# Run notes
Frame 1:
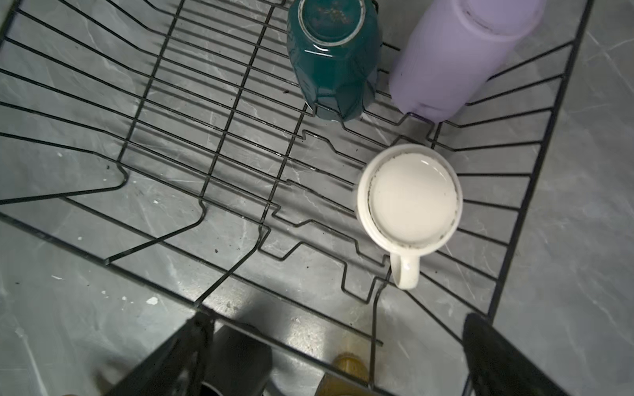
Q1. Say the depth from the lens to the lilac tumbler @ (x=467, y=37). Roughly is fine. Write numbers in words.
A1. fifteen centimetres

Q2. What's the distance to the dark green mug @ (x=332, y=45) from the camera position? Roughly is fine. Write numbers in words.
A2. seventeen centimetres

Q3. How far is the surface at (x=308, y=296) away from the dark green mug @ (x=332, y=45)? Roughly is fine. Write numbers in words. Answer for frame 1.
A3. twenty-five centimetres

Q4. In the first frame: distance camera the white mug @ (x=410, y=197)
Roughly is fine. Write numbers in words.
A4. twenty centimetres

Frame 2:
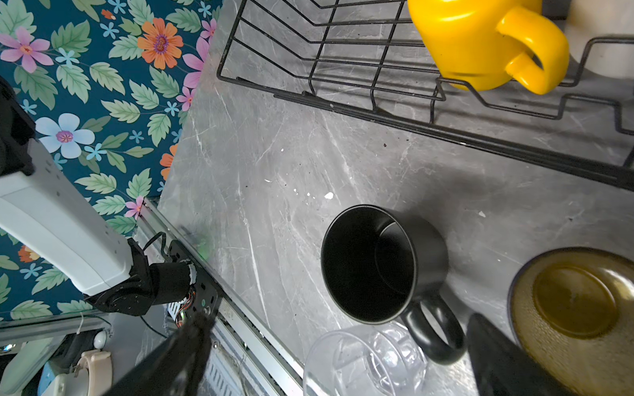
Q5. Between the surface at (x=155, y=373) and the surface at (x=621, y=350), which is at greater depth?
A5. the surface at (x=621, y=350)

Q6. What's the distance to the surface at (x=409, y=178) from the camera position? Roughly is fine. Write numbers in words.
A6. twenty-eight centimetres

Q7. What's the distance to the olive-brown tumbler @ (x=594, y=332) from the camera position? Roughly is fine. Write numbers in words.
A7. eighteen centimetres

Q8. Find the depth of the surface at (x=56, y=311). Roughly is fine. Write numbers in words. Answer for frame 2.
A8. sixty-seven centimetres

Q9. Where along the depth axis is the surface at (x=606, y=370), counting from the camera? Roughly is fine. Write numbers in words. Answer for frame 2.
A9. fifteen centimetres

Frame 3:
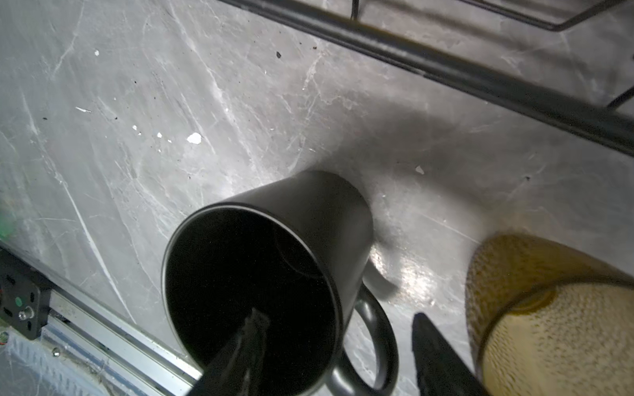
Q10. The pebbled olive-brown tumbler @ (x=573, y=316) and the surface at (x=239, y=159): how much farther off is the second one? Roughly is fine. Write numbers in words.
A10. seven centimetres

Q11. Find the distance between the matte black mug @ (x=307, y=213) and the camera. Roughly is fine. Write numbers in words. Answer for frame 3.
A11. eleven centimetres

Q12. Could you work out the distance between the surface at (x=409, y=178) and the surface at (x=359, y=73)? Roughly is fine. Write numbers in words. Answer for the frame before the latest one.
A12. sixteen centimetres

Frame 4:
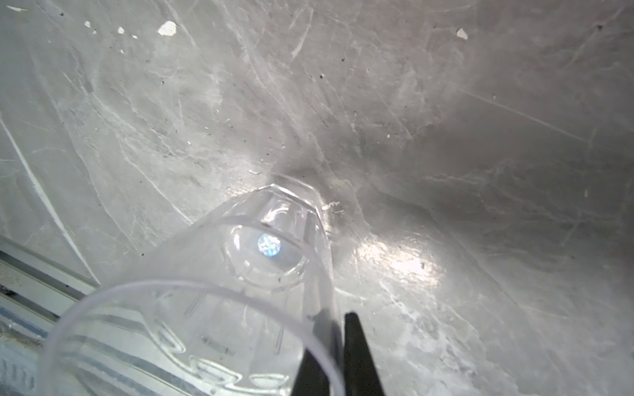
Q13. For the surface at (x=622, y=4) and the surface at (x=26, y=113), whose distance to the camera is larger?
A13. the surface at (x=26, y=113)

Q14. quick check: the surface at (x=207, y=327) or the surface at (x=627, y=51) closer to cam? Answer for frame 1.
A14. the surface at (x=207, y=327)

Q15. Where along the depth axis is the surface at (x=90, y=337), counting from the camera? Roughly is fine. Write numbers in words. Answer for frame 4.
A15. twenty-four centimetres

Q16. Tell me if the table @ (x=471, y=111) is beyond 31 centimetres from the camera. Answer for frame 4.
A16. no

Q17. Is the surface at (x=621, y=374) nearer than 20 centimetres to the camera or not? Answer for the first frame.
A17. no

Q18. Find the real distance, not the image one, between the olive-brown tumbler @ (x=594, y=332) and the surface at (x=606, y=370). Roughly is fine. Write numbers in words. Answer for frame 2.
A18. four centimetres

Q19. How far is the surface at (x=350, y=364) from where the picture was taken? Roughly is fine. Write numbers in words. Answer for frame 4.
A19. seven centimetres

